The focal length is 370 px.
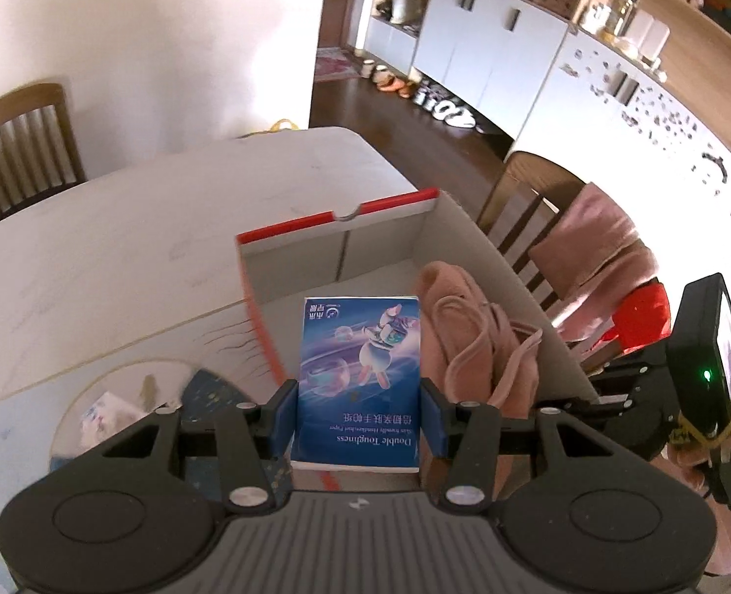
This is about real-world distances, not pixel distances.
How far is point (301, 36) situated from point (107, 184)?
939 millimetres

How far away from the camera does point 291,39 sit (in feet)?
3.27

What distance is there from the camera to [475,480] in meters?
0.06

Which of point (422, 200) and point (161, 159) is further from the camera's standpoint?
point (161, 159)

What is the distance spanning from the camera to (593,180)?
152.6 cm

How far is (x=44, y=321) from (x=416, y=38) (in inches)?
104.36

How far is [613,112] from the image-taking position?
1.27 meters

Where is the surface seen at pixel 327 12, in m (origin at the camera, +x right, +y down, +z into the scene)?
(-0.289, -2.259, 2.278)

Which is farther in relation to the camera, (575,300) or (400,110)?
(400,110)

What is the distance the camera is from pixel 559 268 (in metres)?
0.65

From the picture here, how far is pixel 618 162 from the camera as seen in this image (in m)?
1.36

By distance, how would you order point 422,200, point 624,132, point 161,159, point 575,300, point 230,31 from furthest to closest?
point 624,132 → point 230,31 → point 575,300 → point 161,159 → point 422,200

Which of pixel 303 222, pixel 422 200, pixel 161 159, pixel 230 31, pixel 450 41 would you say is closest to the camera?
pixel 303 222

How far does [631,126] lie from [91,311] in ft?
6.34

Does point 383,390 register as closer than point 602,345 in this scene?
Yes

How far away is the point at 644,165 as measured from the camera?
124.7cm

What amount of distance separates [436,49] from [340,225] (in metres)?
2.34

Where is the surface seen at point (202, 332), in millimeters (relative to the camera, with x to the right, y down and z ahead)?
(-160, 35, 337)

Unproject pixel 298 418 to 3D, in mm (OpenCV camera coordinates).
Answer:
(-24, 44, 125)

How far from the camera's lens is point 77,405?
265 mm

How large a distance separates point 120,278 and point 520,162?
68.6 cm

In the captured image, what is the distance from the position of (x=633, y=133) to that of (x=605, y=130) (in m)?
0.15

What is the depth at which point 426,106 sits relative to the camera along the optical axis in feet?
7.21
